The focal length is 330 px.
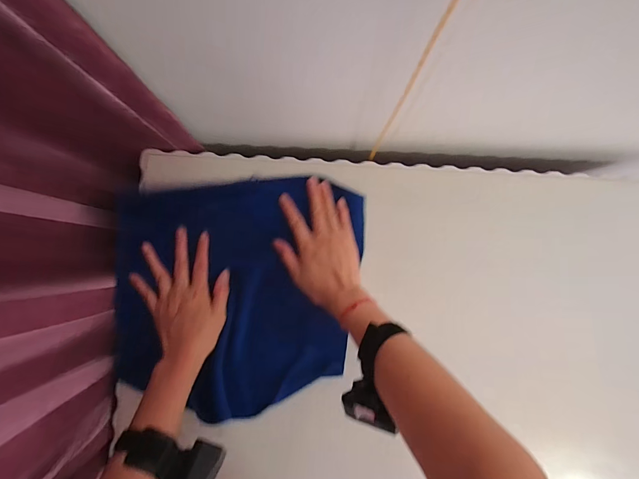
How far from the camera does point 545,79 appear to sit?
0.76 metres

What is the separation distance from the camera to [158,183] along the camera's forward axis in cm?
47.1

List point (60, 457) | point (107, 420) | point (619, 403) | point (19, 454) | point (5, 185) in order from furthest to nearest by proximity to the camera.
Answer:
point (619, 403) > point (107, 420) > point (5, 185) > point (60, 457) > point (19, 454)

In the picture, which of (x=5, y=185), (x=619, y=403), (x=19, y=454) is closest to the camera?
(x=19, y=454)

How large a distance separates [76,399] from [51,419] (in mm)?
45

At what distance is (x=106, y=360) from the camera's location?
0.44m

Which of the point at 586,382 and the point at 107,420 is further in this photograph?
the point at 586,382

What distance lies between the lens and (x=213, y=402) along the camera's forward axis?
433 mm

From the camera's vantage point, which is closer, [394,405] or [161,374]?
[394,405]

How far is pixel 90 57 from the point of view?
11.02 inches

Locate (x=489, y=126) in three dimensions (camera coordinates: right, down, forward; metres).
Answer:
(0.413, -0.275, 0.809)

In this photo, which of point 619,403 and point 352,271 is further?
point 619,403

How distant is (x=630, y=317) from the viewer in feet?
1.76

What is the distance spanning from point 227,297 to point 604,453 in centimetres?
66.6

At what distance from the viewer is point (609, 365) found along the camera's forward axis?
558 millimetres

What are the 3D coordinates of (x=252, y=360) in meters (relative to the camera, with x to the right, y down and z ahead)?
(-0.091, 0.165, 0.455)

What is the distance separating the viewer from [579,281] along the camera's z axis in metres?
0.62

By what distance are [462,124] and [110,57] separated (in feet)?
2.59

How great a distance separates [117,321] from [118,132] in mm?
261

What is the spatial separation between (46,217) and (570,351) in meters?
0.87

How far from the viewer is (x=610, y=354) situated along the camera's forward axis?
55.7 cm

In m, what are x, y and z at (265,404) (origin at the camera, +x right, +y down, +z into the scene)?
(-0.072, 0.221, 0.447)

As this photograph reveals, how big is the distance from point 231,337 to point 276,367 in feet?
0.24
